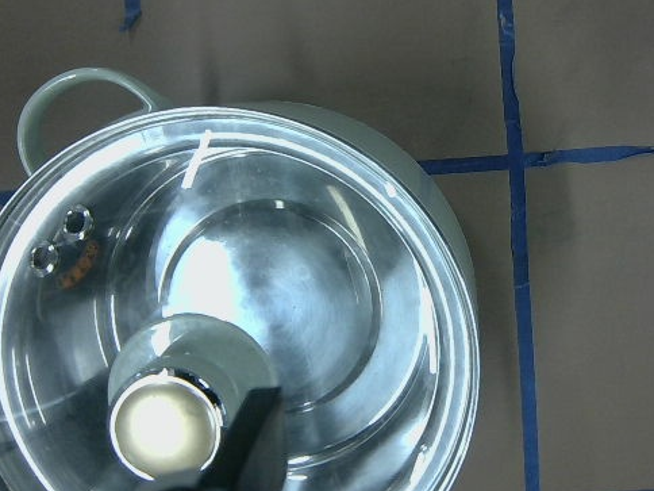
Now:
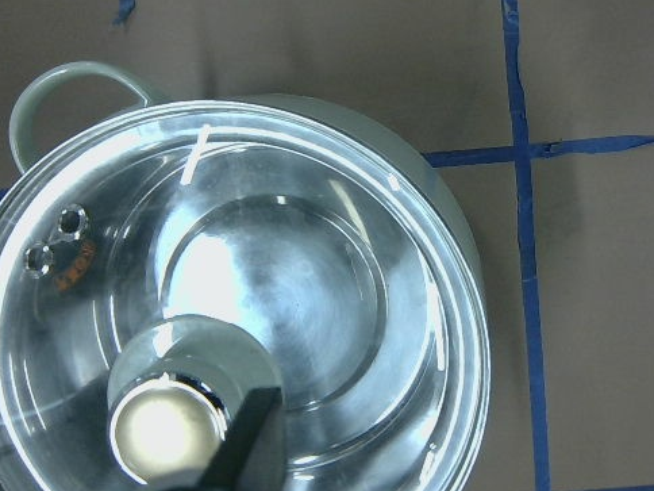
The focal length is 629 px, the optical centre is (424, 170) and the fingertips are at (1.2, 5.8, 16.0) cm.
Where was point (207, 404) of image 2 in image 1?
[205, 400]
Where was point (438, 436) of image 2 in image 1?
[428, 437]
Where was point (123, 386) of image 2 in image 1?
[123, 381]
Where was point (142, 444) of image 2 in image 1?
[140, 437]
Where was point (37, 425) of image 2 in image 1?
[37, 420]
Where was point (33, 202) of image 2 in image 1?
[38, 203]
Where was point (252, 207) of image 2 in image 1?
[251, 211]
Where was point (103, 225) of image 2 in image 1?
[106, 226]
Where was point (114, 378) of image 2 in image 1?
[114, 374]
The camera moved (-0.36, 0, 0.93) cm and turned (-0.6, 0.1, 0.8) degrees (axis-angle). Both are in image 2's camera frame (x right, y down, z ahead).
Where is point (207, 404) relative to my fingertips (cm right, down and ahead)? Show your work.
Match in image 1: (205, 400)
Lens distortion: small
Without the rotation = (205, 400) rotated by (0.6, -0.1, -0.8) degrees = (208, 396)
Shift in y = 396 - 404 = -8 px, too small to triangulate
Estimated depth ≈ 22.3 cm
Right of the camera = (x - centre x) * depth / focal length = (207 - 424) * 22.3 / 629 = -7.7 cm
Down from the camera = (y - centre y) * depth / focal length = (404 - 170) * 22.3 / 629 = 8.3 cm
From the fingertips = (right, down, depth) - fingertips = (-7.7, 8.3, 22.3) - (1.2, 5.8, 16.0) = (-8.9, 2.5, 6.3) cm
If I closed now, would that point be between the fingertips? no
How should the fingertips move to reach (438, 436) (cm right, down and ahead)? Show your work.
Match in image 1: (428, 437)
Lens distortion: small
Without the rotation = (428, 437) rotated by (0.6, -0.1, -0.8) degrees = (431, 429)
Shift in x = 431 - 438 = -7 px, too small to triangulate
Estimated depth ≈ 30.2 cm
Right of the camera = (x - centre x) * depth / focal length = (438 - 424) * 30.2 / 629 = 0.7 cm
Down from the camera = (y - centre y) * depth / focal length = (436 - 170) * 30.2 / 629 = 12.8 cm
From the fingertips = (right, down, depth) - fingertips = (0.7, 12.8, 30.2) - (1.2, 5.8, 16.0) = (-0.5, 7.0, 14.2) cm
If I closed now, would that point be between the fingertips? no
